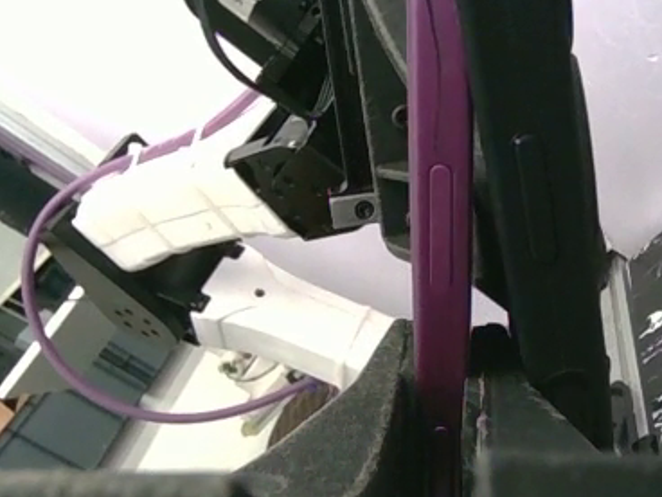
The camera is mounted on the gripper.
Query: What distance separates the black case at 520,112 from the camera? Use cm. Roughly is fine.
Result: roughly 9 centimeters
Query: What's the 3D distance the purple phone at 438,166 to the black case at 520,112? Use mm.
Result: roughly 12 millimeters
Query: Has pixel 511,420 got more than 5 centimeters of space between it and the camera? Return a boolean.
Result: true
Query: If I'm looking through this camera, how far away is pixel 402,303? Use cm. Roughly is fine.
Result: roughly 87 centimeters
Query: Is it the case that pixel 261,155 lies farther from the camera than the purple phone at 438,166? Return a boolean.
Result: true
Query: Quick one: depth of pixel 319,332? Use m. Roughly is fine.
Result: roughly 0.54 meters
